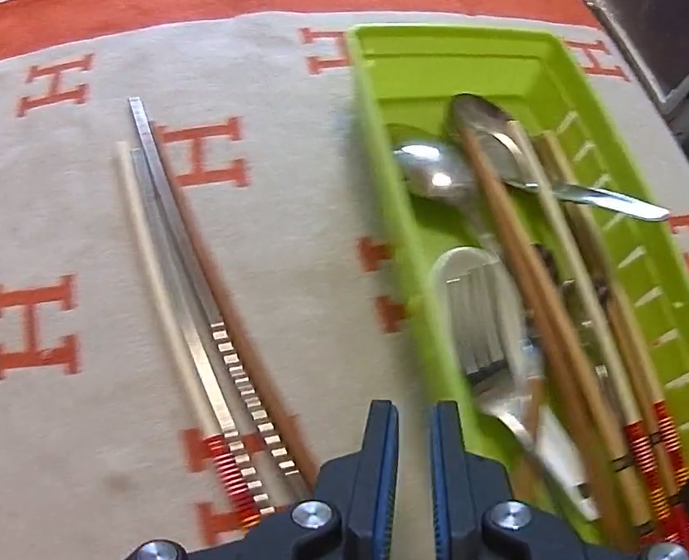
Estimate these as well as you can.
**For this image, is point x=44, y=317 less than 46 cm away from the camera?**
Yep

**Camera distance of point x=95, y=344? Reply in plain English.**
That's 19.4 cm.

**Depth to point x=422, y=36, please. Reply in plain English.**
About 22.8 cm from the camera.

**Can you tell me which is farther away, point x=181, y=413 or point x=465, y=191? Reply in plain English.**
That's point x=465, y=191.

